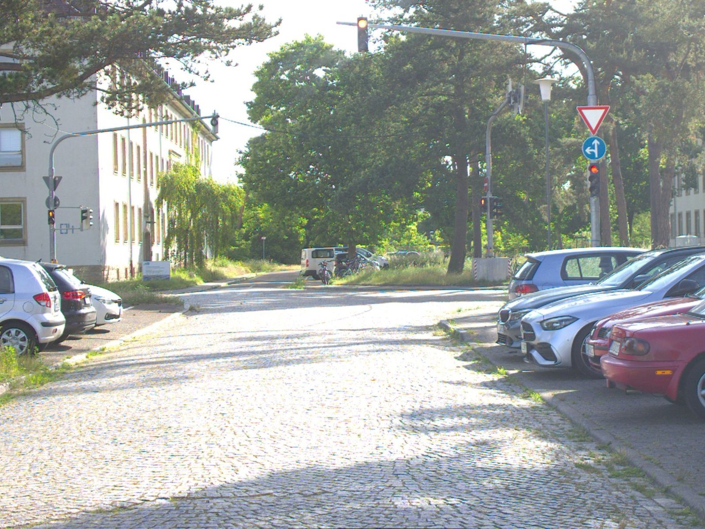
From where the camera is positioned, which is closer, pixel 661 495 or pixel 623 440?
pixel 661 495

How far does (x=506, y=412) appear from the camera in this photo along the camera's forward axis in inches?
570

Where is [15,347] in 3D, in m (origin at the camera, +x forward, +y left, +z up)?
(19.94, 4.43, -1.09)

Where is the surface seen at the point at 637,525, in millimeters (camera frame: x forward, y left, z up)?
(8432, -1593, -1448)

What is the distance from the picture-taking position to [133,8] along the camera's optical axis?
1740 inches

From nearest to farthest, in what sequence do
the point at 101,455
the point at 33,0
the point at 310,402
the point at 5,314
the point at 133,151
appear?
the point at 101,455, the point at 310,402, the point at 5,314, the point at 33,0, the point at 133,151

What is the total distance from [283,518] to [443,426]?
15.2 feet

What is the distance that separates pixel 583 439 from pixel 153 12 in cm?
2749

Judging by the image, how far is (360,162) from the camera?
7740cm

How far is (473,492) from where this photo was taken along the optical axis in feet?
31.3

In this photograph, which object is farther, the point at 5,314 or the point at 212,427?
the point at 5,314

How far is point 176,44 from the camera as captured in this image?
40.8 metres

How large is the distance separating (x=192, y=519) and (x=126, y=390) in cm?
871

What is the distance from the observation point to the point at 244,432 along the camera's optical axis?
41.0 feet

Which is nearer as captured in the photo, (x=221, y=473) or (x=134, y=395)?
(x=221, y=473)

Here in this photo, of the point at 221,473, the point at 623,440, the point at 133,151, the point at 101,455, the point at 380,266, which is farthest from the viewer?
the point at 133,151

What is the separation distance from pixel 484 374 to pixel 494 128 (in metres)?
45.0

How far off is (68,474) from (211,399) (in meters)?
4.85

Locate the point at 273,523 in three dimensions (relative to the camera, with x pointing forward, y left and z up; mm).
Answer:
(8254, 433, -1403)

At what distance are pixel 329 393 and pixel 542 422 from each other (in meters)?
3.03

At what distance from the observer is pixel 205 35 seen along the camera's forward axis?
1686 inches

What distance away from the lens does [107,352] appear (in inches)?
951

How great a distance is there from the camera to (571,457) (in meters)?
11.4
